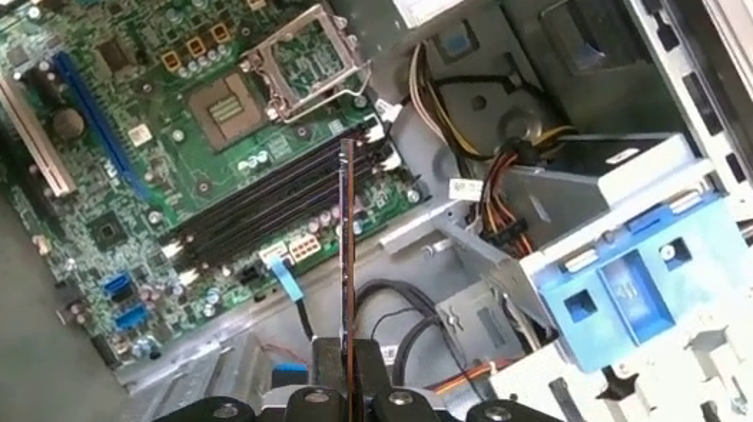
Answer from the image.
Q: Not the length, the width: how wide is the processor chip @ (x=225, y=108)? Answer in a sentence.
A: From the image, the width of the processor chip @ (x=225, y=108) is estimated at 40 mm.
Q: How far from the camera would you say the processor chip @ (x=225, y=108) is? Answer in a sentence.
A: The depth at the processor chip @ (x=225, y=108) is 371 mm.
